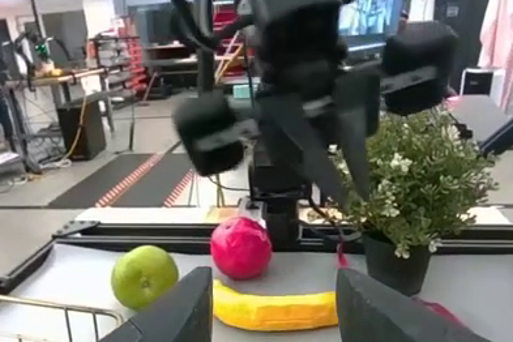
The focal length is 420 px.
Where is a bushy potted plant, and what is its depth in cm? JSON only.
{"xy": [432, 182], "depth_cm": 42.9}
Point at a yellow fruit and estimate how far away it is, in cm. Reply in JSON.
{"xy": [252, 312], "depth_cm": 45.5}
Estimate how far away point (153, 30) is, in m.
4.920
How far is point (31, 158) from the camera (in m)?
4.096
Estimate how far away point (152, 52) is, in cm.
497.1
